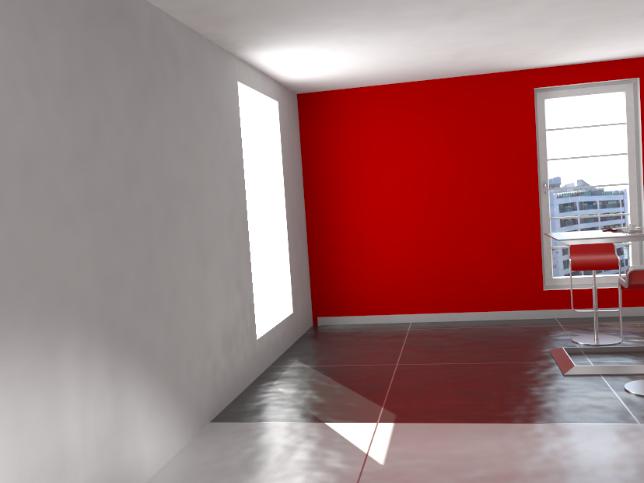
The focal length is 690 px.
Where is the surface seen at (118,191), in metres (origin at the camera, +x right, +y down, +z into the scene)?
(-1.02, -0.25, 3.44)

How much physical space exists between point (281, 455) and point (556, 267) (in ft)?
15.0

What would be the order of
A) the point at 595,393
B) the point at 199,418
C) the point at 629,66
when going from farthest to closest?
the point at 629,66 > the point at 595,393 > the point at 199,418

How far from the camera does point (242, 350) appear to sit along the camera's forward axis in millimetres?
5251

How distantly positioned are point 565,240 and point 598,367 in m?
0.97

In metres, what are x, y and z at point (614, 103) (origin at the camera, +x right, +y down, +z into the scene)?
(2.99, -1.41, 7.19)

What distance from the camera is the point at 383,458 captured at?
12.1 feet

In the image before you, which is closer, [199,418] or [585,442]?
[585,442]

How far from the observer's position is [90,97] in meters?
3.22

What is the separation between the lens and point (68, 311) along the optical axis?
2.94 meters

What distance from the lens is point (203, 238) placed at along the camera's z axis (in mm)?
4573

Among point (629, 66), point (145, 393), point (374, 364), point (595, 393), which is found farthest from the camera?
point (629, 66)

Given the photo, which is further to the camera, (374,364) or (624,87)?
(624,87)

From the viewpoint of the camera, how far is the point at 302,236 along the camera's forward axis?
7567 millimetres

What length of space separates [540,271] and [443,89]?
7.14ft

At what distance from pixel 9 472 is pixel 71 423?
43 centimetres

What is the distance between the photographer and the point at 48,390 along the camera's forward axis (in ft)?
9.04

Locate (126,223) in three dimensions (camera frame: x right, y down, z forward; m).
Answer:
(-1.00, -0.09, 3.51)

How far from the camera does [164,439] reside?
12.5 feet

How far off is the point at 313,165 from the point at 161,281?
4.04 m

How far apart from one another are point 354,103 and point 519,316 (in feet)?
9.46

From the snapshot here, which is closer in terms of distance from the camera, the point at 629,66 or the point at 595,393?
the point at 595,393

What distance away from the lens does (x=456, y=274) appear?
7481mm
